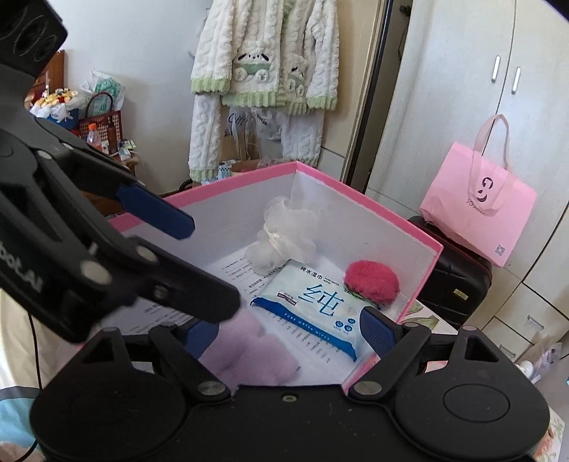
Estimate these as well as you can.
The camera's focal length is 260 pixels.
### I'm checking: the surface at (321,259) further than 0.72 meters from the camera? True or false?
false

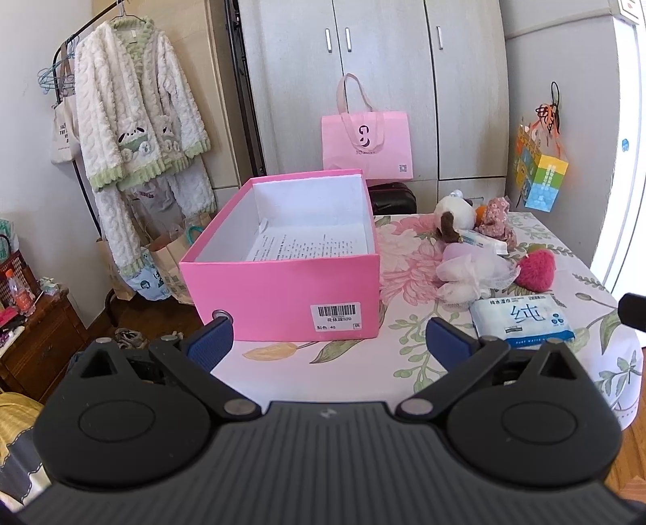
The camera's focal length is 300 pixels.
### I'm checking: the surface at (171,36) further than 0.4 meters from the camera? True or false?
true

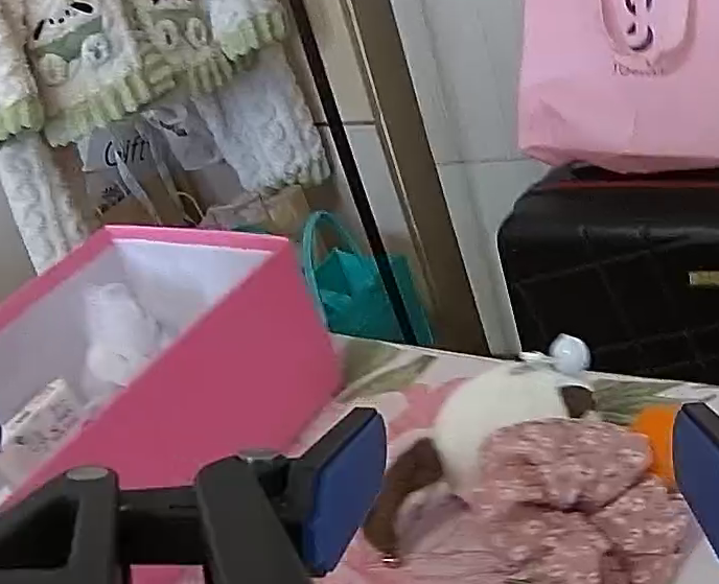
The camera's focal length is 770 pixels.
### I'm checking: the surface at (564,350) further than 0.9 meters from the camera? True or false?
false

